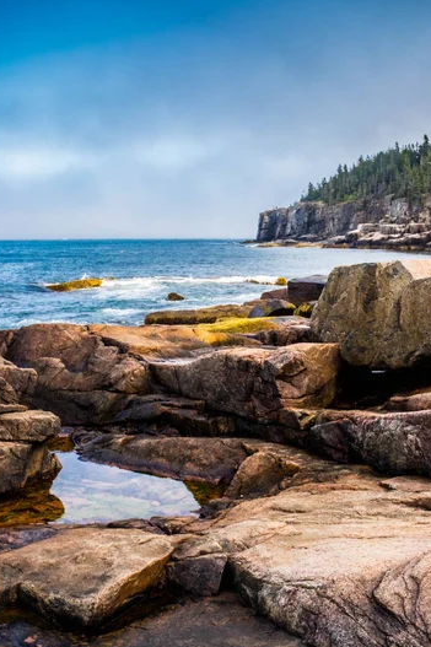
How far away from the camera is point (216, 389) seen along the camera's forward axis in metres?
14.3

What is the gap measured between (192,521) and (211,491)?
90.6 inches

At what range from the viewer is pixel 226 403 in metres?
14.1

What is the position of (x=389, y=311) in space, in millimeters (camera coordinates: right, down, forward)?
(4045, -280, 13261)

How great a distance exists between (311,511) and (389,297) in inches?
252

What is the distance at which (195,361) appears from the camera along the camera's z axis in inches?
599

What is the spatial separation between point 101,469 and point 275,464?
4.25 metres

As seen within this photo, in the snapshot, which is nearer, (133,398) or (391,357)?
(391,357)

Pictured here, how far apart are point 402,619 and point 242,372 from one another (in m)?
8.40

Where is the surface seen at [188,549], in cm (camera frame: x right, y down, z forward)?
(-38, 319, 797)

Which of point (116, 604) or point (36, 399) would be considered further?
point (36, 399)

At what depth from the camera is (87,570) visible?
24.4 ft

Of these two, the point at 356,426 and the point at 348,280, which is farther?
the point at 348,280

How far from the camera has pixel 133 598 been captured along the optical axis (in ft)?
23.9

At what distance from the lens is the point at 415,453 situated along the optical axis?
953cm

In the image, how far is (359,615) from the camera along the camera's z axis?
5.92 meters

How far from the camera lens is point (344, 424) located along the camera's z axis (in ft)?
36.5

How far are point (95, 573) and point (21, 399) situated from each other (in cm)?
807

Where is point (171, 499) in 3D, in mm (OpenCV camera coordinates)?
(-902, 3585, 11530)

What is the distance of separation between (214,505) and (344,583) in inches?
182

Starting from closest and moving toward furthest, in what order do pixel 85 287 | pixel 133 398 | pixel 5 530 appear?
pixel 5 530 → pixel 133 398 → pixel 85 287

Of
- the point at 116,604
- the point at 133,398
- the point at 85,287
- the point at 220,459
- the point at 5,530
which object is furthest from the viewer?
the point at 85,287

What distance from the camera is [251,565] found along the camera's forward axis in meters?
7.15
